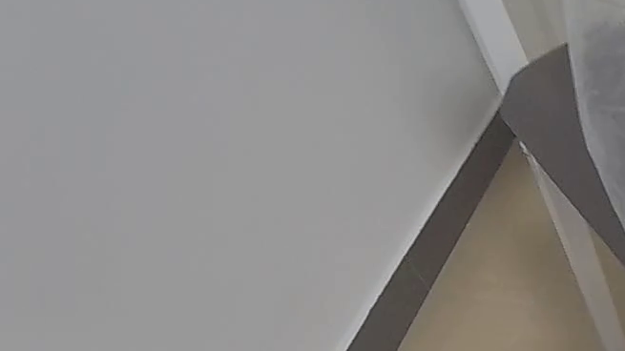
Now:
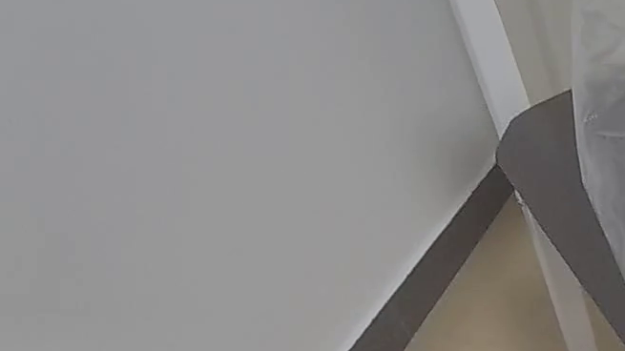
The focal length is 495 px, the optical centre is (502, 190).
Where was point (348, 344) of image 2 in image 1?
[371, 301]
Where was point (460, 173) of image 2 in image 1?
[464, 124]
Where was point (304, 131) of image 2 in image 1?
[309, 101]
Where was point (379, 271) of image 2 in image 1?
[393, 228]
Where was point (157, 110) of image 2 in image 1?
[168, 97]
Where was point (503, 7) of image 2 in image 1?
out of view
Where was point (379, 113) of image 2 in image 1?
[379, 77]
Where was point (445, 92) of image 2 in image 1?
[441, 50]
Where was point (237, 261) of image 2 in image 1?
[259, 233]
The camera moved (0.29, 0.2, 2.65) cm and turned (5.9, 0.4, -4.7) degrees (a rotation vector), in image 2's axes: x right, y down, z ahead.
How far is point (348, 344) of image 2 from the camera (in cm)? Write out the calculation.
In image 1: (371, 301)
Lens distortion: too large to triangulate
Estimated depth ≈ 70.4 cm
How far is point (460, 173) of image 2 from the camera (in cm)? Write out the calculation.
In image 1: (464, 124)
Lens distortion: small
Without the rotation = (464, 124) rotated by (-5.9, -0.4, 4.7) degrees = (464, 172)
Shift in x = 464 − 460 = 4 px, too small to triangulate
Estimated depth ≈ 94.3 cm
